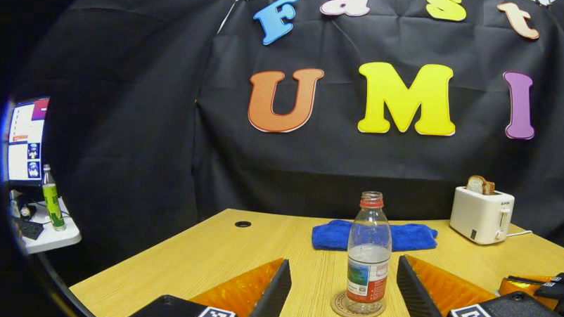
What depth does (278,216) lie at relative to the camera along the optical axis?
2.394 feet

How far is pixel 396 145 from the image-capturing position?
630mm

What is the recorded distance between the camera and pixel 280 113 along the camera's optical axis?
781 mm

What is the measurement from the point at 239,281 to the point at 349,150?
62.9 centimetres

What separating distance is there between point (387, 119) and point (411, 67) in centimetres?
24.4

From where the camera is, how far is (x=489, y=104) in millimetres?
473

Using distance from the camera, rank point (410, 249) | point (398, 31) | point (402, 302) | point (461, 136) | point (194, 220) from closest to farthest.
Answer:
1. point (402, 302)
2. point (410, 249)
3. point (461, 136)
4. point (398, 31)
5. point (194, 220)

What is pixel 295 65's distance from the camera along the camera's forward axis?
2.622ft

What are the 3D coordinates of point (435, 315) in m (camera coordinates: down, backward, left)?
(0.078, -0.054, -0.058)

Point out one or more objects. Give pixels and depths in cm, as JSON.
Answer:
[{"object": "round cork coaster", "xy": [340, 305], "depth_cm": 26.6}, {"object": "red-and-blue label", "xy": [367, 281], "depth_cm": 23.0}, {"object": "pale wooden table", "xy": [201, 256], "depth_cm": 43.7}]

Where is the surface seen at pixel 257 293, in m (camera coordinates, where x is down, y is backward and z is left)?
(0.083, -0.103, 0.020)

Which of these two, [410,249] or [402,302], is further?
[410,249]

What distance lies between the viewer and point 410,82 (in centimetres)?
61.5

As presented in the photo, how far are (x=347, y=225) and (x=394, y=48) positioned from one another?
2.329 feet

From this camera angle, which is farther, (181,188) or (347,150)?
(181,188)

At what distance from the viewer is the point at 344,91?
70.6 cm

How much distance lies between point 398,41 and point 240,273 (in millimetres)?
939

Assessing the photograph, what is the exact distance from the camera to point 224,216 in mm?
713
